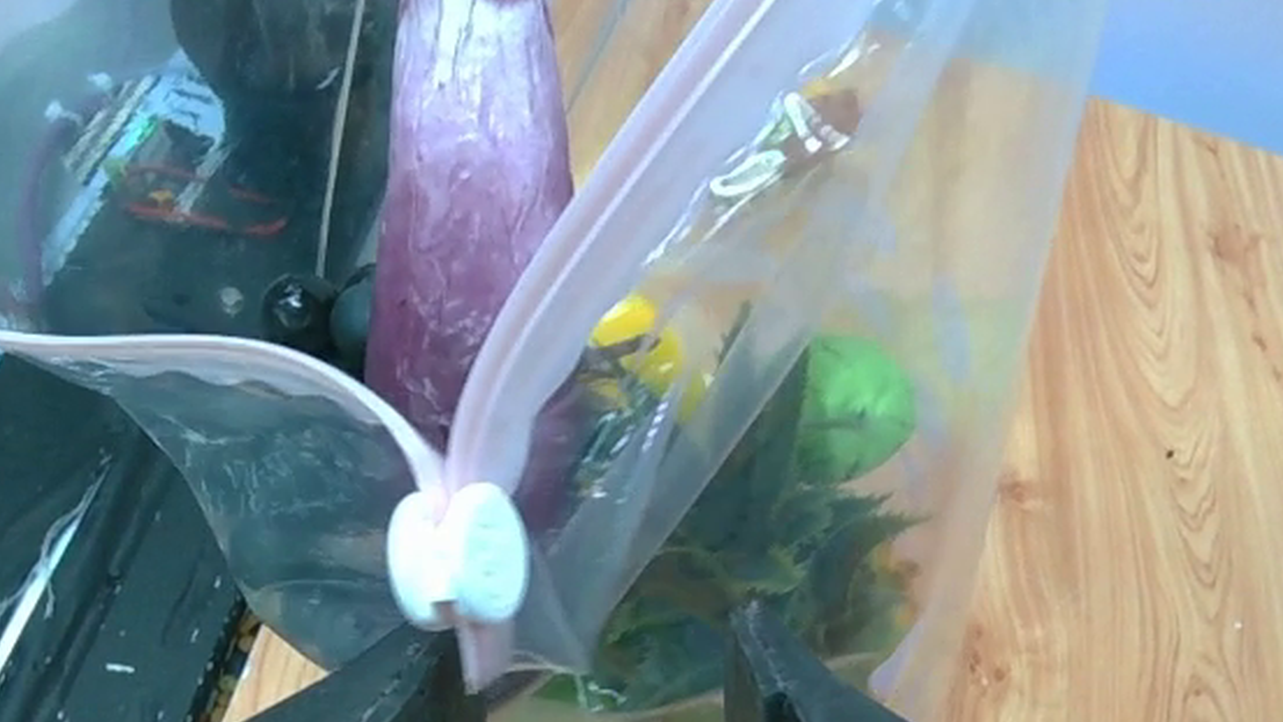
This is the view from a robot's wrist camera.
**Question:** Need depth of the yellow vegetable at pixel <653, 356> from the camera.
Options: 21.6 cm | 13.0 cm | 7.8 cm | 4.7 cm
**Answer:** 13.0 cm

